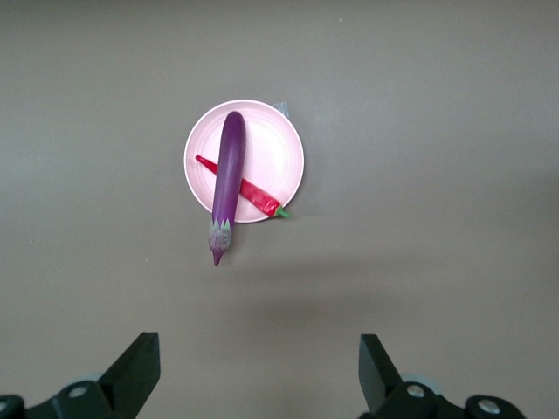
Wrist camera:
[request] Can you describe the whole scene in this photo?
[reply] A round plate sits on a plain grey surface, with a long eggplant and a chili pepper lying across each other on it. Both vegetables stick out past the plate's rim. Two dark gripper fingers reach in from the bottom corners.
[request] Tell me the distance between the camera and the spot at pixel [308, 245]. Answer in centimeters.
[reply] 57.8
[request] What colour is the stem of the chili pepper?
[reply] The chili pepper's stem is green.
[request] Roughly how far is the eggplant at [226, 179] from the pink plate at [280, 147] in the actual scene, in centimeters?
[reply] 10.8
